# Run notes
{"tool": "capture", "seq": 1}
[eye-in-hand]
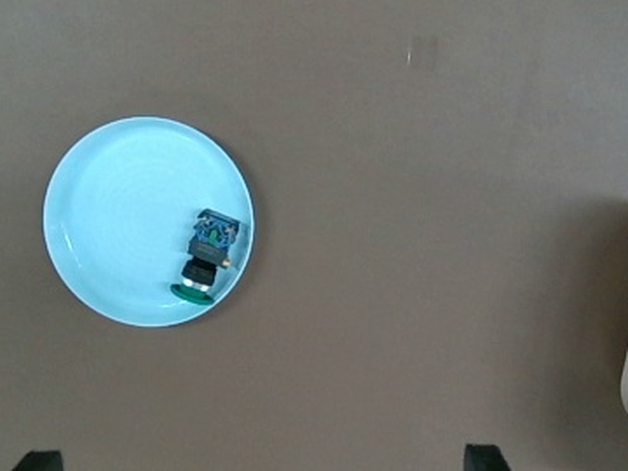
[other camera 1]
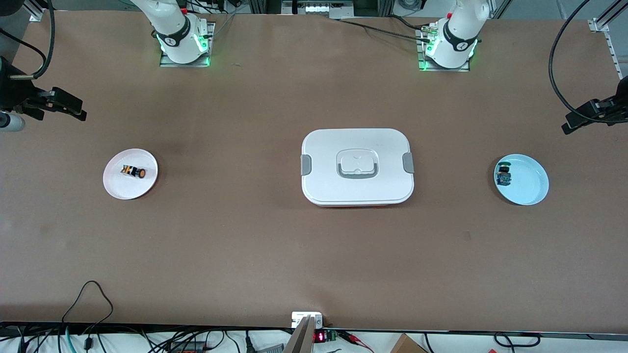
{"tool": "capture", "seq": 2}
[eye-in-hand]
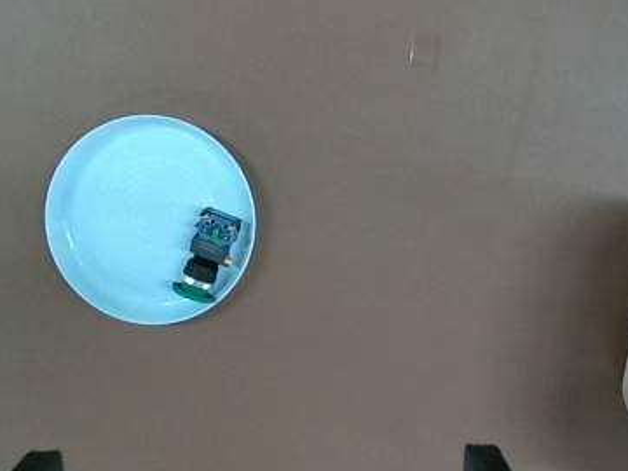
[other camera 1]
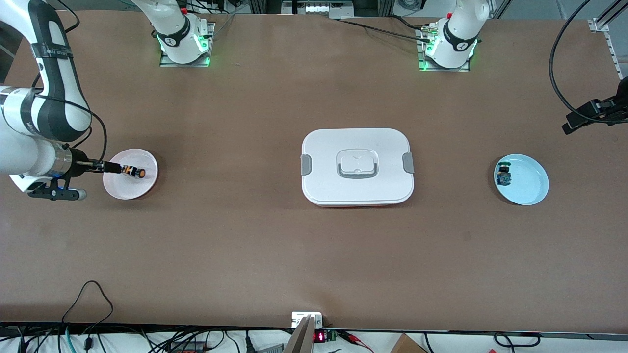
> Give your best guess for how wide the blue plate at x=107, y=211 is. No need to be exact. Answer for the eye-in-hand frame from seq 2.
19 cm
